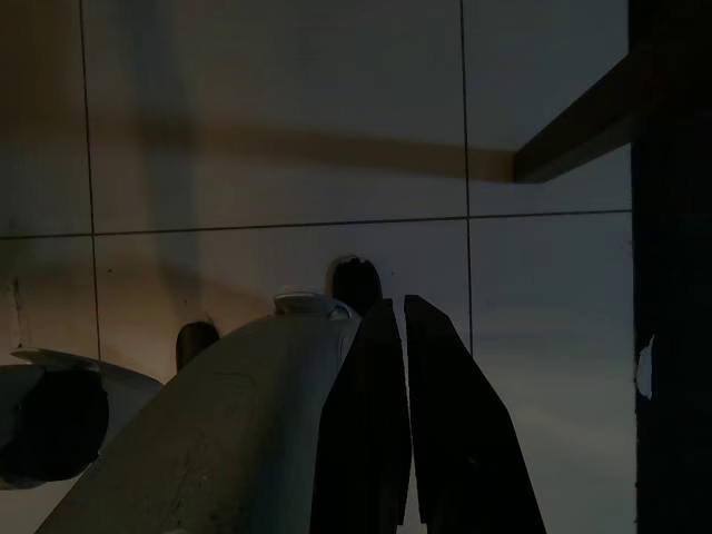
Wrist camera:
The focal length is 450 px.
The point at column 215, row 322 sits 68.0 cm from the camera.
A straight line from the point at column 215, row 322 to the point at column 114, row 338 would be 17.0 cm long.
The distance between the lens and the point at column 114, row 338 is 69.8 cm.
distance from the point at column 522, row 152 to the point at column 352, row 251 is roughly 27.2 cm
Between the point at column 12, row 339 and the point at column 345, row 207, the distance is 58.3 cm.
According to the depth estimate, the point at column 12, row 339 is 71.7 cm from the camera.
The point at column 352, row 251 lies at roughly 66.0 cm from the camera.
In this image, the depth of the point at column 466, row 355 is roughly 8.2 cm.
